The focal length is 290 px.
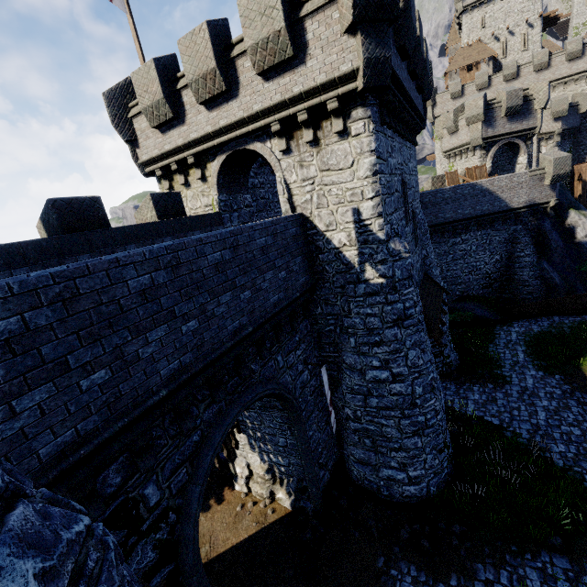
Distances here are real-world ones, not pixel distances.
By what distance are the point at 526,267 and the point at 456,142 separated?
13.4 metres

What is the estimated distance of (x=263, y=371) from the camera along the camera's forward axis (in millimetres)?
8836

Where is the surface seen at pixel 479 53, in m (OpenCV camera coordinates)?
(28.91, -37.34, 45.69)

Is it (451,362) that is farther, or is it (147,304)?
(451,362)

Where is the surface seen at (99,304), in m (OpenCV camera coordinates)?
(-2.97, 0.16, 4.50)

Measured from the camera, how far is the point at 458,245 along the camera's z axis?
78.6 ft

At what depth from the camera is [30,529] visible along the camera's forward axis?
1946 millimetres

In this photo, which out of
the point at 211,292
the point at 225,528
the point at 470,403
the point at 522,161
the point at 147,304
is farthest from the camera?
the point at 522,161

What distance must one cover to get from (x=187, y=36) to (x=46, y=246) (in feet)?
25.4

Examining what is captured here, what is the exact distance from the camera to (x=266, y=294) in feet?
27.2

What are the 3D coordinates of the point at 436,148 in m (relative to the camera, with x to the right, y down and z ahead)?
(21.31, -21.72, 43.84)

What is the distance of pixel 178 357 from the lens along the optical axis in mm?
5684

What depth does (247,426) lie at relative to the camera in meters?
12.0

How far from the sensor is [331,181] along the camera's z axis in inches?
378

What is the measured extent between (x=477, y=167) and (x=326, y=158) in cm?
2312

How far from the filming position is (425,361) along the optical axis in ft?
33.7

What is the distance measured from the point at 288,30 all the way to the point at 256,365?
9.29 metres

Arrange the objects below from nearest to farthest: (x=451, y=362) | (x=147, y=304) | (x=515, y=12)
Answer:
1. (x=147, y=304)
2. (x=451, y=362)
3. (x=515, y=12)

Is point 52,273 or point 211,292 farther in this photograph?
point 211,292

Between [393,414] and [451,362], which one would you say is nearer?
[393,414]

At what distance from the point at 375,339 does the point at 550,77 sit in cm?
4730

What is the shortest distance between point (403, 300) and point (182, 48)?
10.9 meters

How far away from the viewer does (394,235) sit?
32.1 feet
